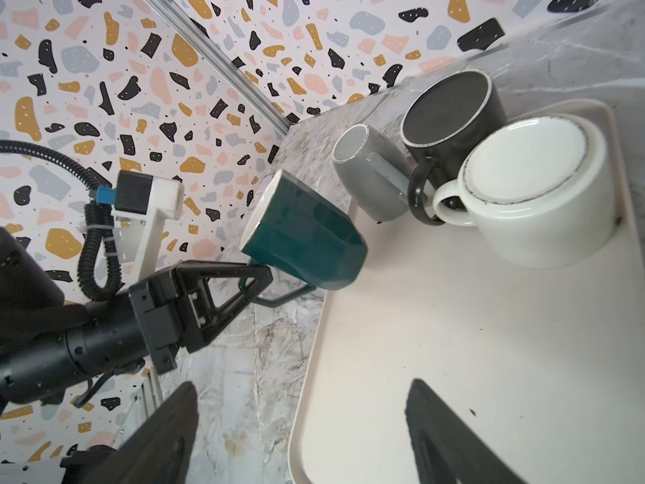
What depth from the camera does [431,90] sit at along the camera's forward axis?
27.1 cm

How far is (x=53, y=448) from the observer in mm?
577

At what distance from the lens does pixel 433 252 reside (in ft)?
0.997

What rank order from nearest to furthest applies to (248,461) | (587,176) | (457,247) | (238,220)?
1. (587,176)
2. (457,247)
3. (248,461)
4. (238,220)

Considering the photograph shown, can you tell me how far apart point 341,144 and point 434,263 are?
0.165 metres

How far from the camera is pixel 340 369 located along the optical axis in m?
0.313

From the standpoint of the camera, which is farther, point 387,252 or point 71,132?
point 71,132

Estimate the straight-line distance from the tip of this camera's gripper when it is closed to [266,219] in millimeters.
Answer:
157

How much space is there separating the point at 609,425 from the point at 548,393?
0.029 m

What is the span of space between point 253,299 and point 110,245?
124 mm

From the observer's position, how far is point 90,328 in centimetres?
19.0

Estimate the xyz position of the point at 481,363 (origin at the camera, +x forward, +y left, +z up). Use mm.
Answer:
(231, -128, -92)

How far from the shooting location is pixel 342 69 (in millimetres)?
566

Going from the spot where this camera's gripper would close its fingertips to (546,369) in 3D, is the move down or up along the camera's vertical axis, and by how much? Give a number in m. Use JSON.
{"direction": "down", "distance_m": 0.035}

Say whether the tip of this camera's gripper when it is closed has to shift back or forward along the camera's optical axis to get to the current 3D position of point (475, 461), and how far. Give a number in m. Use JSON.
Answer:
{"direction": "back", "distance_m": 0.030}

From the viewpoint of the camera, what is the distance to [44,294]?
0.170 meters

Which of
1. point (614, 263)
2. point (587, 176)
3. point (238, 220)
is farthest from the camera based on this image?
point (238, 220)

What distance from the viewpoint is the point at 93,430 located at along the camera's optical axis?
62.0cm

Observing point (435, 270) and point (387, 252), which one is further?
point (387, 252)

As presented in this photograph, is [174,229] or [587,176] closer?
[587,176]

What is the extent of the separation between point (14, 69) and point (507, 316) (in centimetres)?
86.2

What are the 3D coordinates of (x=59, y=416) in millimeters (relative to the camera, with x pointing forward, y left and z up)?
(577, 603, -372)

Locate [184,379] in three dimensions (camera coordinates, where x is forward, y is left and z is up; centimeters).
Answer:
(54.0, 28.7, -26.4)

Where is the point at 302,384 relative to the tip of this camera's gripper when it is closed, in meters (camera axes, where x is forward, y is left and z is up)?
(0.245, 0.020, -0.117)

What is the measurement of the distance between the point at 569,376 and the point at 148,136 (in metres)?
0.789

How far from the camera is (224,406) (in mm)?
419

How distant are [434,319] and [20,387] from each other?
337 mm
